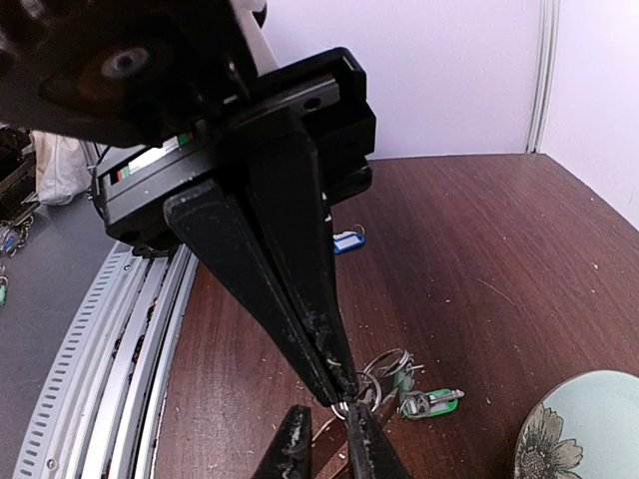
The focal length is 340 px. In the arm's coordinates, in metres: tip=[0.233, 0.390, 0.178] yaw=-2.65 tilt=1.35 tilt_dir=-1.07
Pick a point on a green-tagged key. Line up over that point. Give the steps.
Green-tagged key: pixel (420, 404)
Going straight down, the gripper lands at: (329, 419)
Offset right in the picture ≈ 0.069 m
Offset up in the picture ≈ 0.078 m
Picture right, in the arm's axes = (cos(yaw), sin(yaw)) = (cos(-2.65), sin(-2.65)) = (-0.882, -0.472)
Picture up, in the arm's axes = (-sin(yaw), cos(yaw)) = (0.472, -0.882)
Move = offset right × picture right + offset up × picture up = 0.069 × (-0.882, -0.472) + 0.078 × (0.472, -0.882) = (-0.024, -0.101) m
Goal = tip + move = (0.233, 0.390) + (-0.024, -0.101) = (0.209, 0.289) m
Distance to move = √((-0.024)² + (-0.101)²) = 0.104 m
Already lined up (within 0.02 m)? 0.104 ≥ 0.02, so no
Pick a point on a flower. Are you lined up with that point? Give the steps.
Flower: pixel (542, 458)
Going straight down, the gripper lands at: (329, 419)
Offset right in the picture ≈ 0.158 m
Offset up in the picture ≈ 0.006 m (measured in the arm's xy plane; from this camera angle, the point appears below the landing spot)
Picture right, in the arm's axes = (cos(yaw), sin(yaw)) = (cos(-2.65), sin(-2.65)) = (-0.882, -0.472)
Picture up, in the arm's axes = (-sin(yaw), cos(yaw)) = (0.472, -0.882)
Move = offset right × picture right + offset up × picture up = 0.158 × (-0.882, -0.472) + 0.006 × (0.472, -0.882) = (-0.137, -0.080) m
Goal = tip + move = (0.233, 0.390) + (-0.137, -0.080) = (0.096, 0.310) m
Distance to move = √((-0.137)² + (-0.080)²) = 0.159 m
Lined up (within 0.02 m)? 0.159 ≥ 0.02, so no
